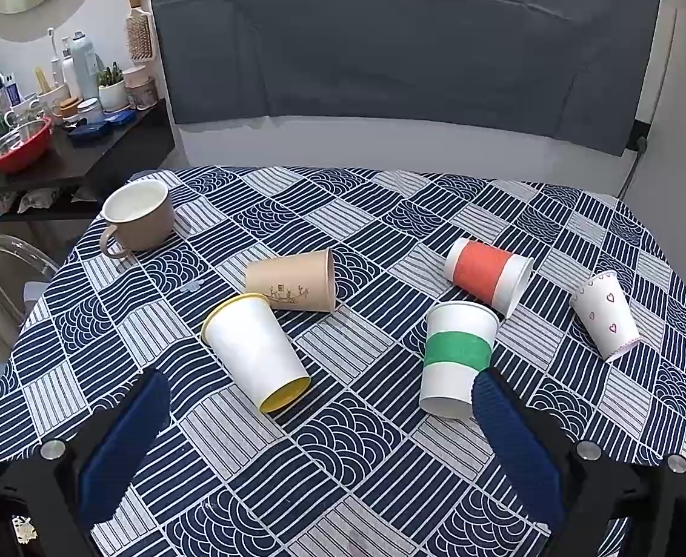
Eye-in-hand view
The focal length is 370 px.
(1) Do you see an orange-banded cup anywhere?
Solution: yes
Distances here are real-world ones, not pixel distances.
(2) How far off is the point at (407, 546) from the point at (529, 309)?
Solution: The point at (529, 309) and the point at (407, 546) sit about 30.2 centimetres from each other.
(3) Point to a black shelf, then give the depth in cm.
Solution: (59, 163), 53.6 centimetres
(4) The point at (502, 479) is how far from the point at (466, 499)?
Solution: distance from the point at (466, 499) to the point at (502, 479) is roughly 3.8 centimetres
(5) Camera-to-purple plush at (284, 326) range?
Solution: The camera can't see the purple plush from here.
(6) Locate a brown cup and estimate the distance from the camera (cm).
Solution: (293, 280), 36.3 centimetres
